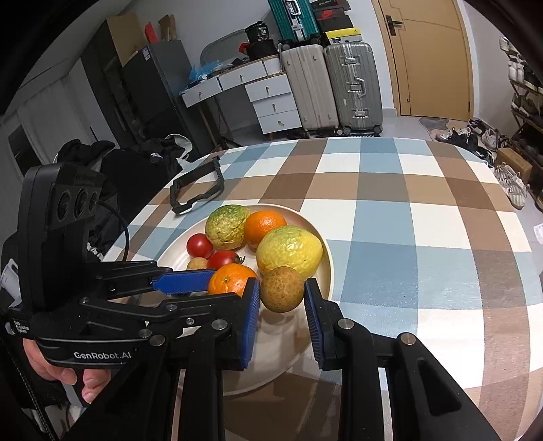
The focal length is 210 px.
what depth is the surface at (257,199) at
0.304 m

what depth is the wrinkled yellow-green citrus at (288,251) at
0.158 m

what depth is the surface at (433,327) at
0.118 m

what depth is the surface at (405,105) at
1.584 m

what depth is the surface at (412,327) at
0.126 m

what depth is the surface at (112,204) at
0.555 m

